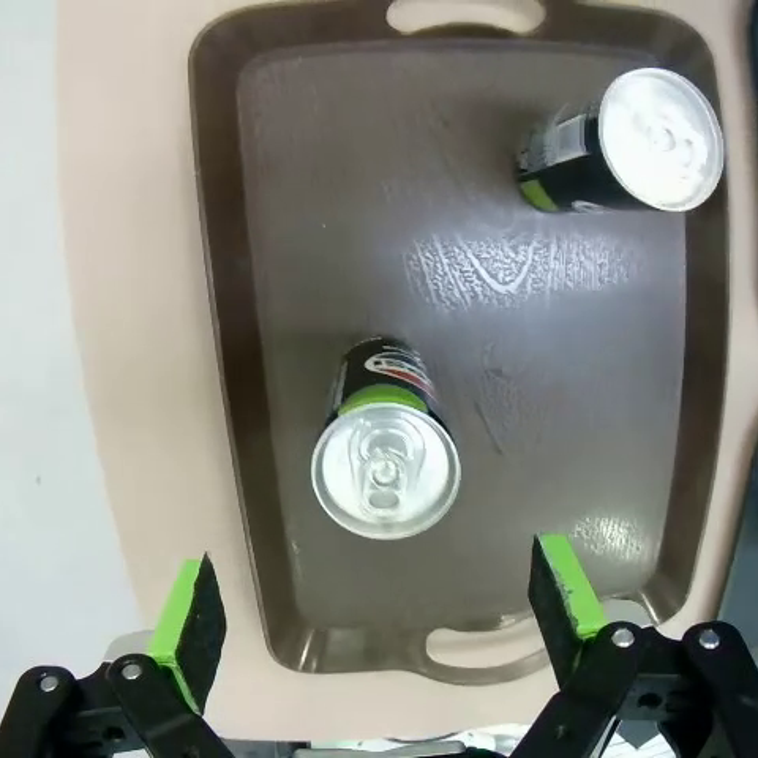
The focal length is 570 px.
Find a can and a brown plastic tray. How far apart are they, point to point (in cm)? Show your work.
Can: pixel (384, 457), depth: about 19.8 cm
Brown plastic tray: pixel (367, 213), depth: about 28.8 cm
Gap in the image plane: about 11.4 cm
Depth gap = 28.8 - 19.8 = 9.0 cm
Straight-line distance = sqrt(gap in the image plane^2 + depth gap^2) = sqrt(11.4^2 + 9.0^2) = 14.5 cm
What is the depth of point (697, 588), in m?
0.357
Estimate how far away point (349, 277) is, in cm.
29.6
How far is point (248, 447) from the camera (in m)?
0.306
